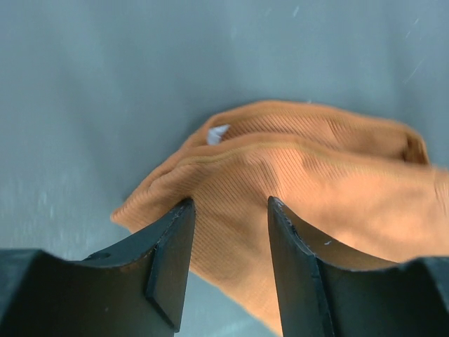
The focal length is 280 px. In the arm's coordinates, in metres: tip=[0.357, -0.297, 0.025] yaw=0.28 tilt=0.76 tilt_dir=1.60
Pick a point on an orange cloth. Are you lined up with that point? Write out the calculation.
Orange cloth: pixel (356, 175)
Spot straight below the gripper: (229, 203)
Gap right in the image ≈ 0.074 m
Gap up in the image ≈ 0.013 m
Image right, in the arm's axes = (cos(yaw), sin(yaw)) = (cos(0.28), sin(0.28)) = (0.961, 0.276)
Image up, in the arm's axes = (-sin(yaw), cos(yaw)) = (-0.276, 0.961)
Move = gap right · image right + gap up · image up = 0.074 · (0.961, 0.276) + 0.013 · (-0.276, 0.961) = (0.068, 0.033) m
Target = tip + move = (0.357, -0.297) + (0.068, 0.033) = (0.425, -0.264) m
Length of the move = √(0.068² + 0.033²) = 0.076 m
Lined up (within 0.02 m)? 0.076 ≥ 0.02, so no
